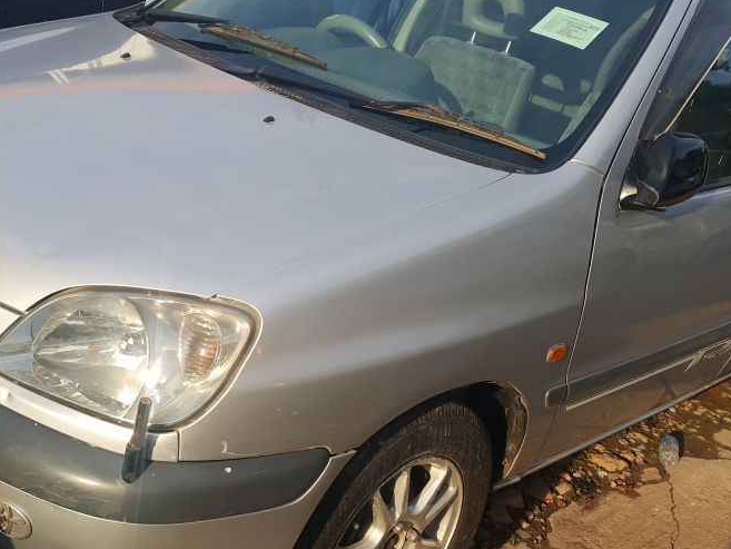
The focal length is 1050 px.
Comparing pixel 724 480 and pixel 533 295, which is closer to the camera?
pixel 533 295

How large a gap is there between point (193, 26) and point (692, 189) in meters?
1.60

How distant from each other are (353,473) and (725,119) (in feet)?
5.65

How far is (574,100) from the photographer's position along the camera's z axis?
9.39 ft

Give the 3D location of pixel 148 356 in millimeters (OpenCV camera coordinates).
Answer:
(-416, 158, 2014)

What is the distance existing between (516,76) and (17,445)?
1.71m

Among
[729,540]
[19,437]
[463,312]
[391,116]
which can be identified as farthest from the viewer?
[729,540]

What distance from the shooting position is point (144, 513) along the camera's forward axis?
1940 mm

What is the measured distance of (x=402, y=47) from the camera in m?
3.18

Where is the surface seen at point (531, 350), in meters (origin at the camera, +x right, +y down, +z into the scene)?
(0.41, 0.19, 2.58)

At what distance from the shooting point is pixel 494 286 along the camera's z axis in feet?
7.92

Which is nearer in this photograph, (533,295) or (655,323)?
(533,295)

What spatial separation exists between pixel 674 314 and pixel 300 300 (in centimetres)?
145

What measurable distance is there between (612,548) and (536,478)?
0.38 m

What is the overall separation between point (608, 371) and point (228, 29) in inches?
60.6

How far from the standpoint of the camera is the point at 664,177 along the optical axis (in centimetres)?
267

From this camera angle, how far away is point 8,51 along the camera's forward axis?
10.0ft

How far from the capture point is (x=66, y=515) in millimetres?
1962

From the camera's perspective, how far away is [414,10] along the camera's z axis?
10.9 feet

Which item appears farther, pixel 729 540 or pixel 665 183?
pixel 729 540

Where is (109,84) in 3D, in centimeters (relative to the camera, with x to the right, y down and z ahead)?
(-69, -51, 280)

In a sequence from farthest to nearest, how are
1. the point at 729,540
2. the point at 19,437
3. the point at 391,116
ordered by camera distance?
1. the point at 729,540
2. the point at 391,116
3. the point at 19,437

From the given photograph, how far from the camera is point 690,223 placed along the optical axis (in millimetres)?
2957
